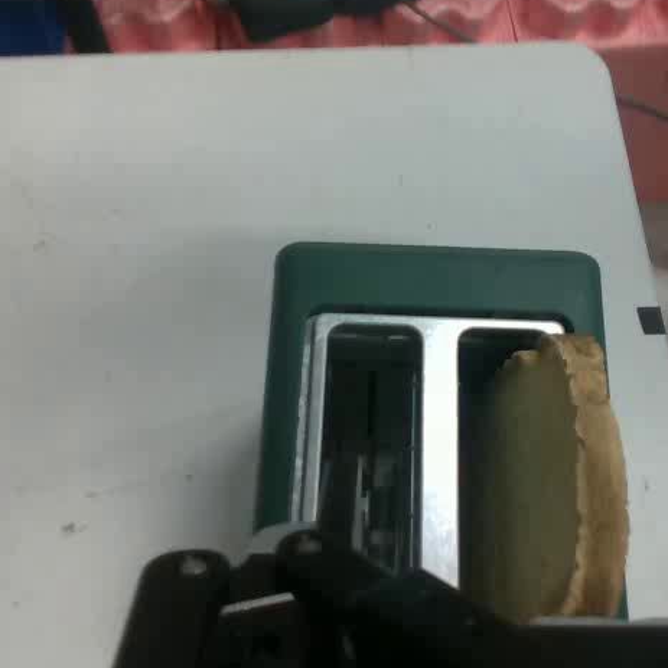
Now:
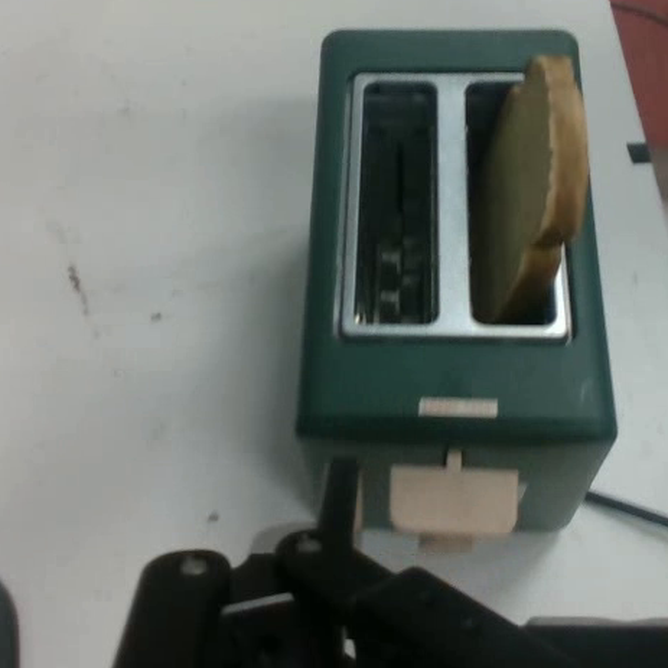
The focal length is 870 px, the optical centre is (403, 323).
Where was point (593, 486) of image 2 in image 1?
out of view
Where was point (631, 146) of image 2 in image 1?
[642, 310]
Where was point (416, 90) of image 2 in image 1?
[395, 331]
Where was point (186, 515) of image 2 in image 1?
out of view
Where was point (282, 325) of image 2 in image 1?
[223, 541]
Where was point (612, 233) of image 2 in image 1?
[620, 423]
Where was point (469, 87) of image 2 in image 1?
[463, 332]
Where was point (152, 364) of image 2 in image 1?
[61, 593]
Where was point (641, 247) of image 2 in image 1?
[654, 443]
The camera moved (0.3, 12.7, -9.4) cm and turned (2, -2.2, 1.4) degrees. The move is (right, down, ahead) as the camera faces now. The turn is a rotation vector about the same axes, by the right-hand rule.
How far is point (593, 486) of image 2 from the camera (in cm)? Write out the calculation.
Same point in image 1: out of view, so can't triangulate
Depth by eye ~ 49.0 cm
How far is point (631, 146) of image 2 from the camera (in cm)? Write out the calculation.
Same point in image 1: (642, 310)
Lens distortion: small
Without the rotation = (642, 310) rotated by (-2, 2.2, -1.4) degrees = (678, 334)
Shift in y = 334 - 146 = 188 px
Pixels from centre = 334 - 323 = 11 px
Depth = (focal length * move down - pixels from centre * move ahead) / shift = (870 * 12.7 - 11 * (-9.4)) / 188 = (11049 - (-103.4)) / 188 = 11152.4 / 188 = 59.3 cm
